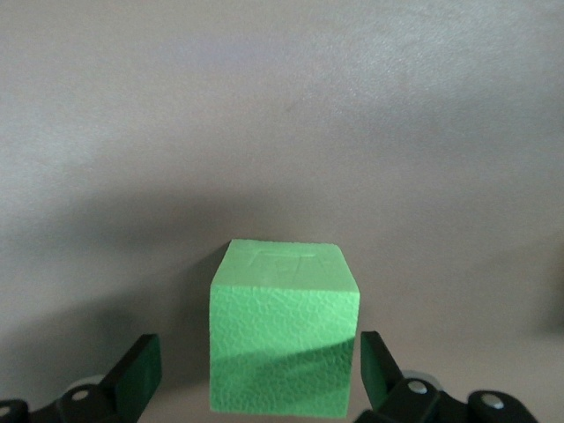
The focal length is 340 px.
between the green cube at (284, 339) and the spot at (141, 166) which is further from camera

The spot at (141, 166).

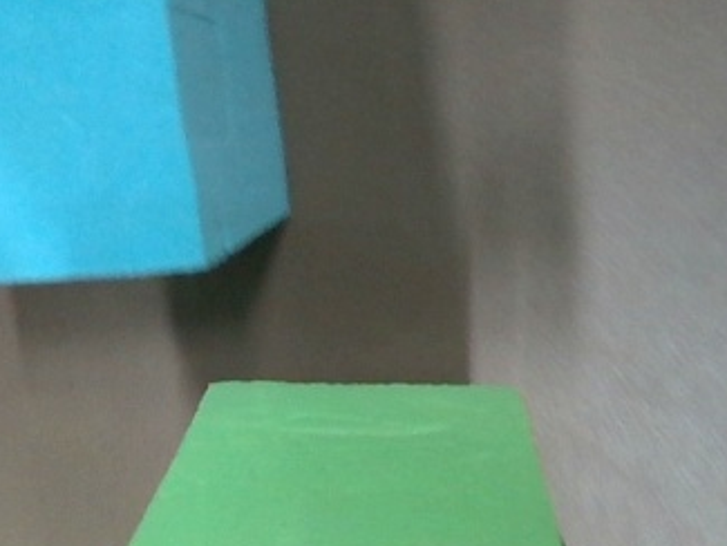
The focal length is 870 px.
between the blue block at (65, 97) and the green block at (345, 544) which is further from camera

The blue block.

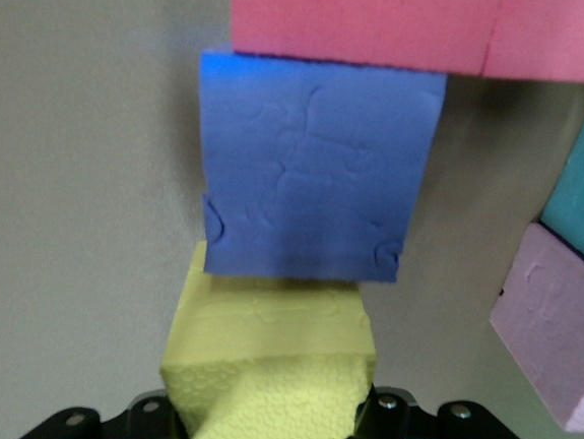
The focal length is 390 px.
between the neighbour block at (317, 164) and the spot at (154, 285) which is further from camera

The spot at (154, 285).

